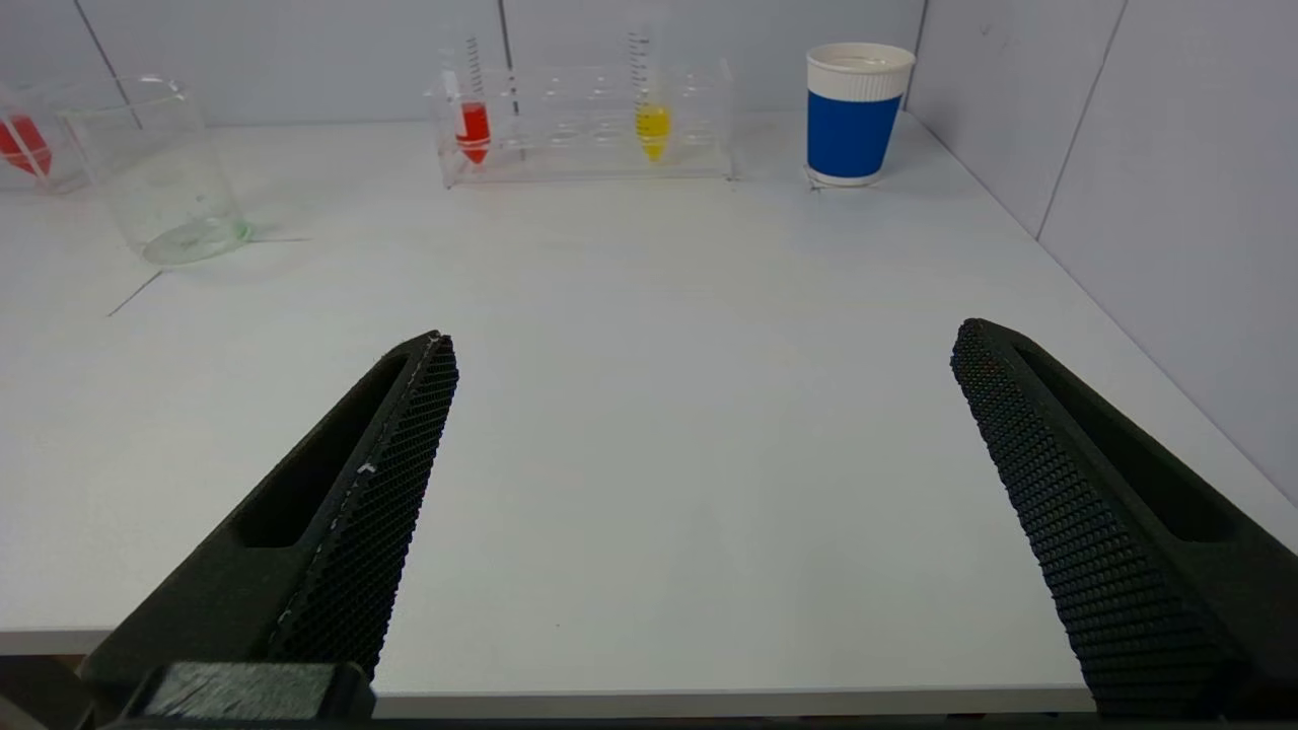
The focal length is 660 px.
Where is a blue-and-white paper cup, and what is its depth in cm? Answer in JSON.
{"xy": [858, 72], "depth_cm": 44.8}
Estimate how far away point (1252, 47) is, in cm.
27.7
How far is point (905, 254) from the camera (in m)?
0.428
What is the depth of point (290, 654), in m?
0.068
